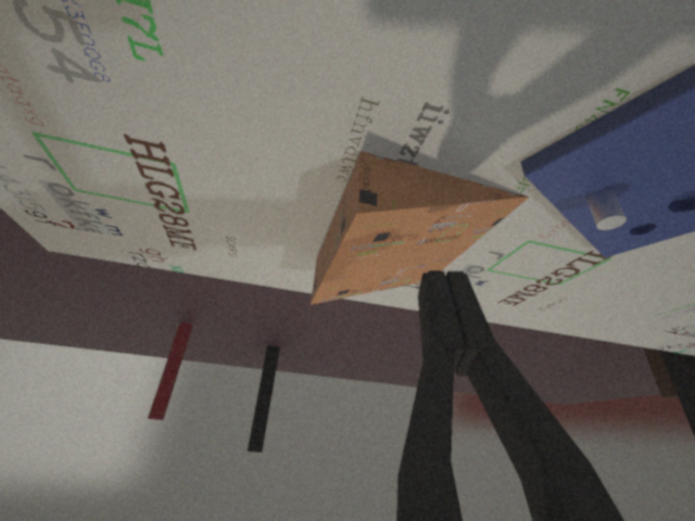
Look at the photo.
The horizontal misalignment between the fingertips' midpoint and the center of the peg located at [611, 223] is 3 inches.
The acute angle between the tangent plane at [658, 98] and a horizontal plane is 89°.
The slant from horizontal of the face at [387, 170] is 90°.
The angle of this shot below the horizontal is 30°.
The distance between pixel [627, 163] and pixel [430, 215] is 3 inches.
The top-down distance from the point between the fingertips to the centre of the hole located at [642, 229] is 4 inches.
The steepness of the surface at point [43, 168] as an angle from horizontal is 0°.
